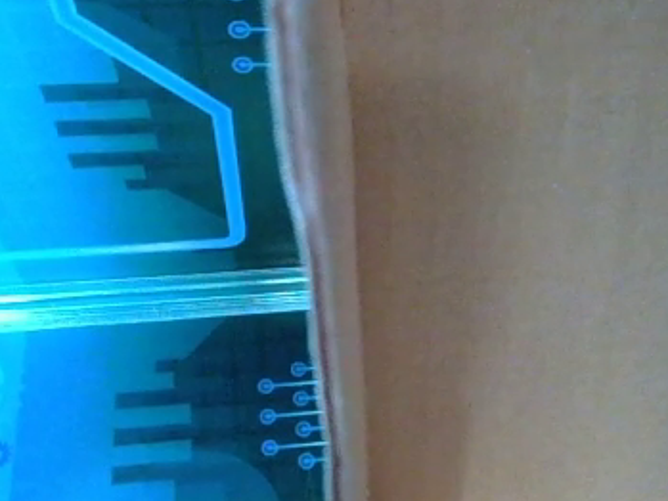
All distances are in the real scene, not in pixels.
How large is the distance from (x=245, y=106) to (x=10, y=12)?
19.9cm

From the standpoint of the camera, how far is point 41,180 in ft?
2.418

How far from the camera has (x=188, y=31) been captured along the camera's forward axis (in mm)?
604

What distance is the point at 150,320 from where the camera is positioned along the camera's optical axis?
2.943 ft

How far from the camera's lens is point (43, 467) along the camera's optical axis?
79.9 centimetres

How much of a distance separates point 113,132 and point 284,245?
245 mm

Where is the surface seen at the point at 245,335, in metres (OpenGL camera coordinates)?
(-0.104, -0.102, -0.890)

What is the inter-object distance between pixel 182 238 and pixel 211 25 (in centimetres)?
29.7

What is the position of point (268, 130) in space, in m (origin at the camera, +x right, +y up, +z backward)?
(-0.060, 0.109, -0.704)

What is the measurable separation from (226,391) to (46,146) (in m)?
0.329

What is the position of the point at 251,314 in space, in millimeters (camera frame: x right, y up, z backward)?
(-99, -78, -906)

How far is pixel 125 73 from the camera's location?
635mm

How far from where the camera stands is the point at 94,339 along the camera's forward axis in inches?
34.76

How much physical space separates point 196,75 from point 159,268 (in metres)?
0.306

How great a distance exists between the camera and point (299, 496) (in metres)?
0.789

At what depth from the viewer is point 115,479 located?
0.794 metres

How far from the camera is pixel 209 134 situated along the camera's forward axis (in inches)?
27.71

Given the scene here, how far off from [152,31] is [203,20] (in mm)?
42
